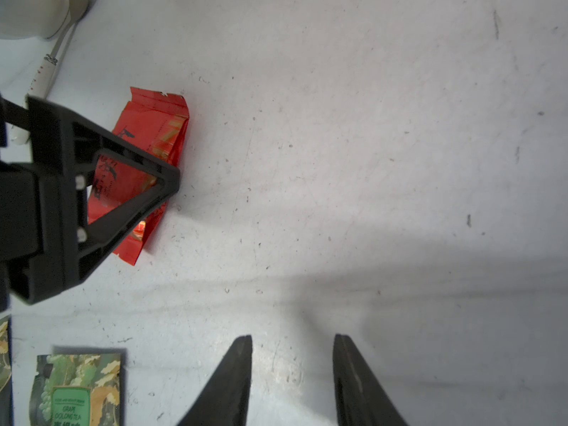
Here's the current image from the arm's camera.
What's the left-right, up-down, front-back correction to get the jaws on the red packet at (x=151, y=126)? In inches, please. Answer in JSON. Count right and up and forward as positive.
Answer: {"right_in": -3.8, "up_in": 2.6, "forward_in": 4.0}
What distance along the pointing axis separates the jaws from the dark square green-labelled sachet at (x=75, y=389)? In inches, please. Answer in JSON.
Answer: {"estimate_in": 1.0}
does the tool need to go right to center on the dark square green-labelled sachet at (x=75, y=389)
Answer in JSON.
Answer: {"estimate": false}
